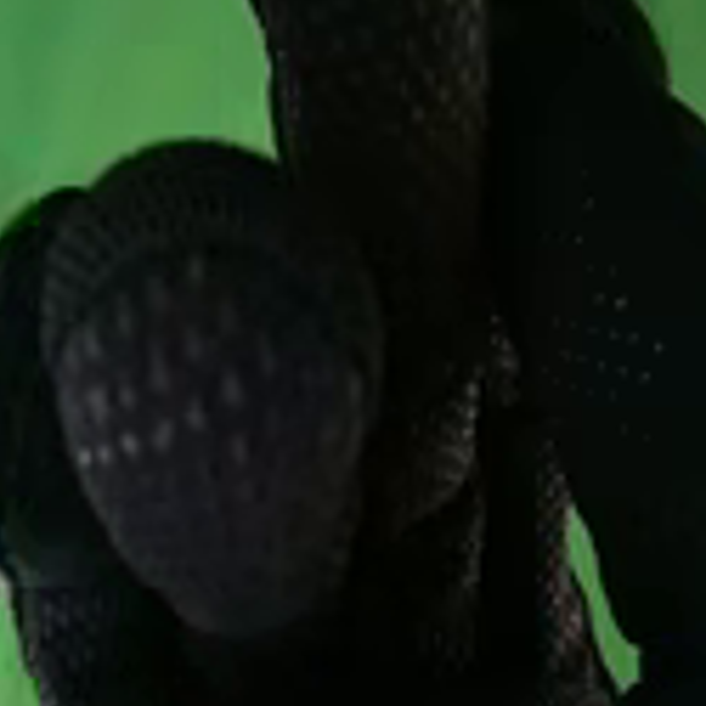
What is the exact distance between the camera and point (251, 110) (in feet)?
3.99

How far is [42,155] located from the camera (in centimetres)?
121.2

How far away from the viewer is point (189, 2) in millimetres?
1183

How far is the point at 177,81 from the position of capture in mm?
1204

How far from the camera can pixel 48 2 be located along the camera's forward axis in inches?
46.24

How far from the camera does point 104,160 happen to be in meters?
1.22
